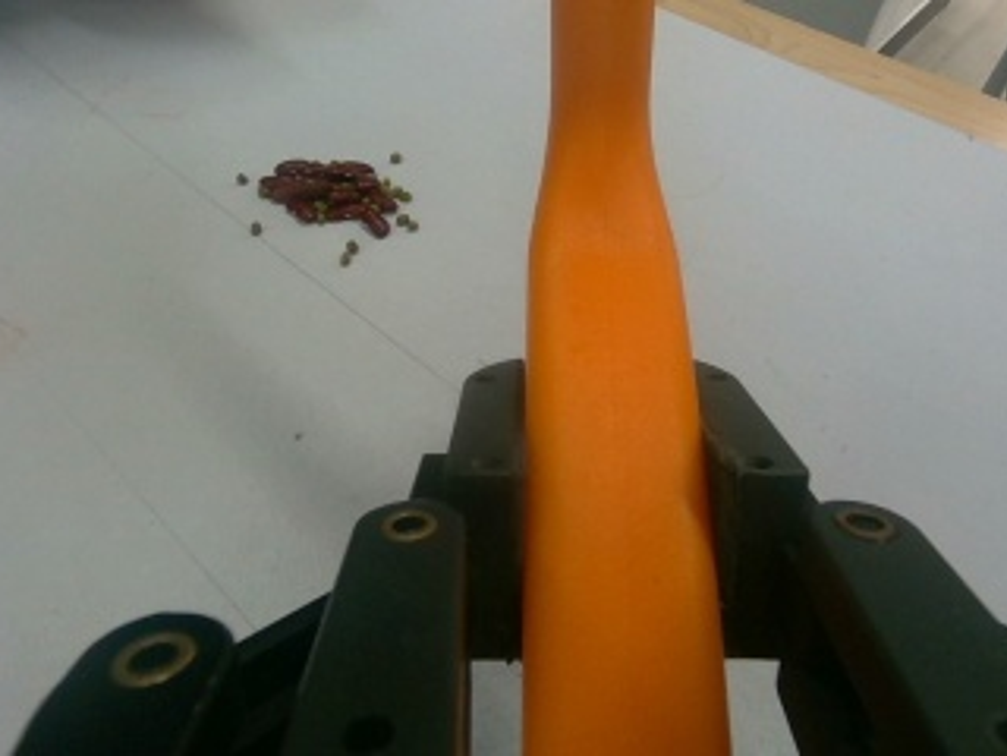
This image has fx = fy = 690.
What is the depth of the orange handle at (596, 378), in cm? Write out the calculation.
Actual span ~ 2.3 cm
Edge pixels: (527, 378), (697, 378)
Span in the image = 697 - 527 = 170 px
Distance from the camera = focal length * actual span / span in the image = 690 * 2.3 / 170 = 9.3 cm
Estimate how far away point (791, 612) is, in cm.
7.7
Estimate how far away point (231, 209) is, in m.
0.284
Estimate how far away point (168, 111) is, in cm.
32.5
